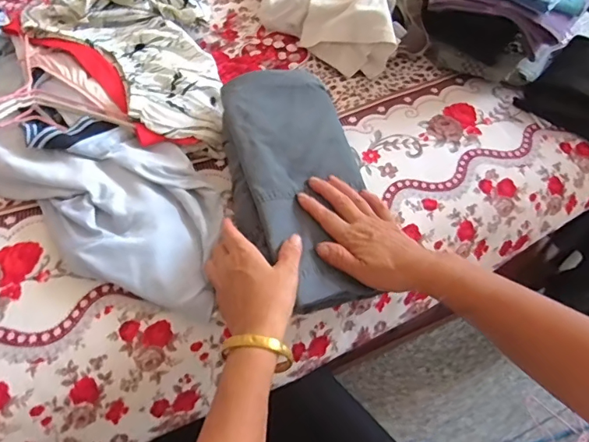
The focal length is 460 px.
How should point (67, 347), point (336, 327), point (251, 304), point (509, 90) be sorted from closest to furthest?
point (251, 304) < point (67, 347) < point (336, 327) < point (509, 90)

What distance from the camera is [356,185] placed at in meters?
0.535

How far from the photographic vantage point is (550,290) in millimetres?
939

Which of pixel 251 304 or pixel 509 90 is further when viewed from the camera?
pixel 509 90

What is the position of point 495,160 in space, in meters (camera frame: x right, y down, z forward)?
(0.260, -0.080, 0.593)

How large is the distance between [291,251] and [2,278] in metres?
0.294

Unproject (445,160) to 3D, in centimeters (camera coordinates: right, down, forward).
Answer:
(19.4, -7.9, 59.2)

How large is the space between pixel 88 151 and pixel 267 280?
0.922ft

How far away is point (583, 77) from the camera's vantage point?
2.068ft

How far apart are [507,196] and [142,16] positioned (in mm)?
570

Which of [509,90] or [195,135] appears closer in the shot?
[195,135]

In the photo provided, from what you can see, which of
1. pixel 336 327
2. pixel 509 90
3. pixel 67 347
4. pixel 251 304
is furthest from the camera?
pixel 509 90

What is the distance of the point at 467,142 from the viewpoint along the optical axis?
1.998 feet

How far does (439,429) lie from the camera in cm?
89.2

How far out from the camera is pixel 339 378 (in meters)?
0.943

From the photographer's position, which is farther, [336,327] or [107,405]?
[336,327]

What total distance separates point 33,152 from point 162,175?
0.154 metres

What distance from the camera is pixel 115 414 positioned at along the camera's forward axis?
1.506ft

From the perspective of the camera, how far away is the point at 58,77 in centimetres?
58.3

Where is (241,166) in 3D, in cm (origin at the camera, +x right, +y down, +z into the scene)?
(-5.9, -6.2, 50.9)

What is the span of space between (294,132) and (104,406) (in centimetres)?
33.6

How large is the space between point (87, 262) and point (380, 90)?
17.84 inches

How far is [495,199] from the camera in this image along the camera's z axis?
1.861 feet
